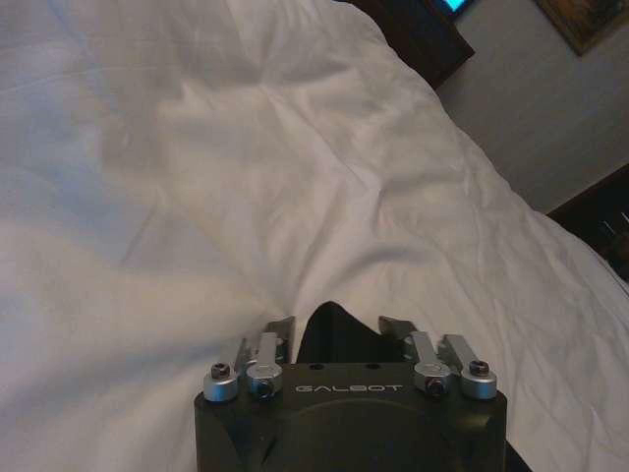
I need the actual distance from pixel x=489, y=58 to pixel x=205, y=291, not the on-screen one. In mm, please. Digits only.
3376

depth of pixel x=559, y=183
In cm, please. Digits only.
323.9

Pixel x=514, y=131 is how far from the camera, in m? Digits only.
3.126

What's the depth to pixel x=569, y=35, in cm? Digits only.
274.4

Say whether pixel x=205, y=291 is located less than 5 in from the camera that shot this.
No

